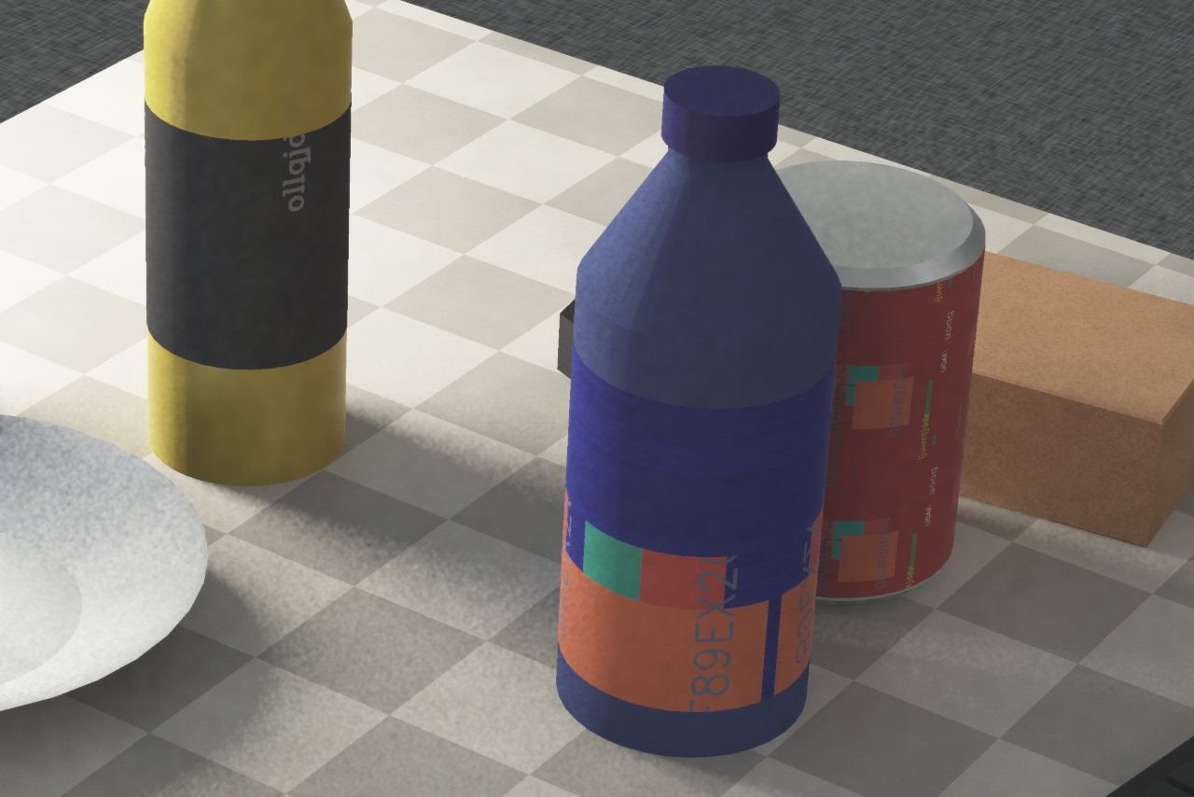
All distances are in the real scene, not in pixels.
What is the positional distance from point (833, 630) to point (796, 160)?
0.299 metres

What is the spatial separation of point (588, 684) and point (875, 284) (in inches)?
5.32

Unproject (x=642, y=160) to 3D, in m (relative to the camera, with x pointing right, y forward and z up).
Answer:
(0.016, 1.413, 0.083)

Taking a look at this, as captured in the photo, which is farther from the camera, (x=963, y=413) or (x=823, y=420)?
(x=963, y=413)

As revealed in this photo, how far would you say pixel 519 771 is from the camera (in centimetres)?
109.2

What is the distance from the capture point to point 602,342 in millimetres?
1053

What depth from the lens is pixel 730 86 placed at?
1.043m

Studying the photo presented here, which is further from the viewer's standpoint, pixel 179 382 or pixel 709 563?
pixel 179 382

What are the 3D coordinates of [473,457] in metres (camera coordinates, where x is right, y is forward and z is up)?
(-0.038, 1.233, -0.018)

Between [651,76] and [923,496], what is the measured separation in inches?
79.33

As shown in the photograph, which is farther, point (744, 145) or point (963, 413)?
point (963, 413)

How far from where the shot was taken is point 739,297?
3.407 ft

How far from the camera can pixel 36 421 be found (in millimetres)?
1197

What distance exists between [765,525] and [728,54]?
2146 mm

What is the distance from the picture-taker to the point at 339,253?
1194mm

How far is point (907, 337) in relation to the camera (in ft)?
3.692

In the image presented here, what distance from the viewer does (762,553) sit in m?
1.074
